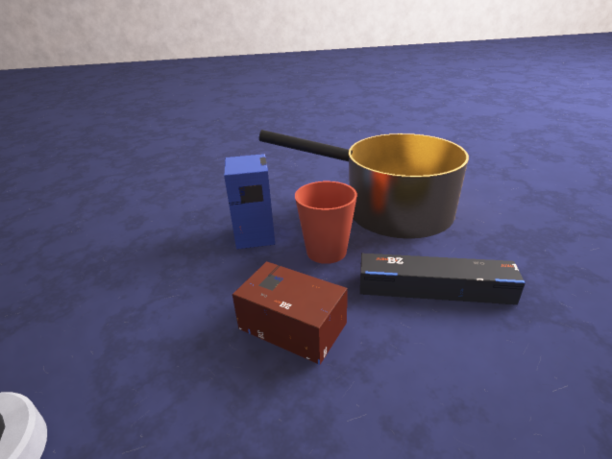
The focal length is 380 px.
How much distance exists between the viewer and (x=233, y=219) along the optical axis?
23.87 inches

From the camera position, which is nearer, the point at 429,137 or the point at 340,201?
the point at 340,201

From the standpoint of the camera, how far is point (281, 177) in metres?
0.874

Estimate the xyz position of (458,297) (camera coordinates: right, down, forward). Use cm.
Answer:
(20.3, 9.0, 50.9)

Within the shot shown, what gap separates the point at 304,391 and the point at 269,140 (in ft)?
1.474

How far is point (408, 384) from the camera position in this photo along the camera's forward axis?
41.0cm

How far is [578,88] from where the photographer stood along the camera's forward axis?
1438 millimetres

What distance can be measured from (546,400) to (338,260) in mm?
311

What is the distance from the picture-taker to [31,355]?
464mm

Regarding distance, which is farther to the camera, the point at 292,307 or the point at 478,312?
the point at 478,312

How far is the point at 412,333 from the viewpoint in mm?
469

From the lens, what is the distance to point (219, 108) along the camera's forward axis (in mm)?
1415

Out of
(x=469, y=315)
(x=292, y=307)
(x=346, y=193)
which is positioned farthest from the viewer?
(x=346, y=193)

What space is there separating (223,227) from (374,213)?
0.894ft

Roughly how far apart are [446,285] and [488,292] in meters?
0.054

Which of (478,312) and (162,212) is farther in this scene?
(162,212)

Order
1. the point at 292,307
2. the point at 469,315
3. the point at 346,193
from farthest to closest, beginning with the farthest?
the point at 346,193
the point at 469,315
the point at 292,307

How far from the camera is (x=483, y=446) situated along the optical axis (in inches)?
13.89

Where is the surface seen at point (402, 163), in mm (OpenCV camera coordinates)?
(194, -133, 774)

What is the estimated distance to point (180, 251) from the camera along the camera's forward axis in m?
0.639

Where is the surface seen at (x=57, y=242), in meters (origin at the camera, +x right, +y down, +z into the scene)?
(-0.441, 0.023, 0.678)

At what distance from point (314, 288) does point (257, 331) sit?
88 mm

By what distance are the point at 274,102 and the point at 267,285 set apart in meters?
1.136
